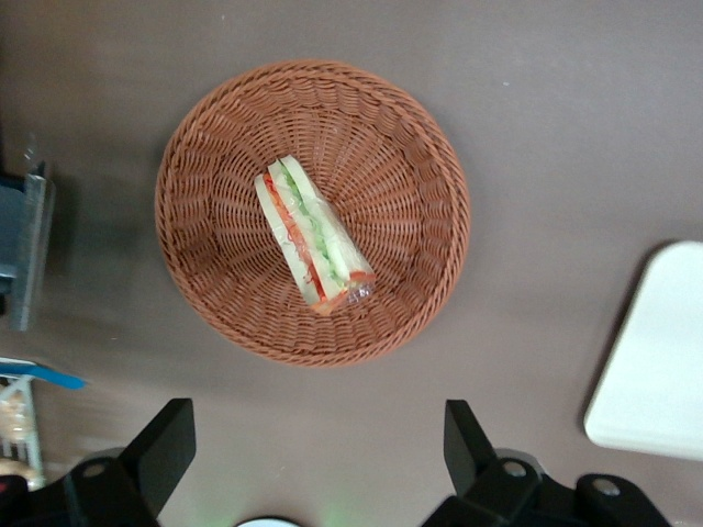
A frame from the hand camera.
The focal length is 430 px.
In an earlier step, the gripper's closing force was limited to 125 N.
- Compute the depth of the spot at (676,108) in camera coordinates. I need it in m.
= 0.396
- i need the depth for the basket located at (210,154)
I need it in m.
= 0.404
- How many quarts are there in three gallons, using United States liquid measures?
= There are twelve quarts in three gallons.
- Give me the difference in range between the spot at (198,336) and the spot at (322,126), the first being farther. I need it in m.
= 0.105
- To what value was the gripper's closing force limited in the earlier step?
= 125 N
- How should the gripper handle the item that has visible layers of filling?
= It should grasp the item gently across its narrow sides so that the soft bread is not crushed.
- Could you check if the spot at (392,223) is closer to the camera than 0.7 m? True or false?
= True
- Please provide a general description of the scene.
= A round, reddish-brown wicker basket holding a wrapped sandwich rests on a grey surface. A white object with rounded corners lies to the right, while a blue-handled item and other partly visible objects appear along the left edge. Two black gripper fingers extend into view from the bottom.
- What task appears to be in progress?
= Robotic handling of food items
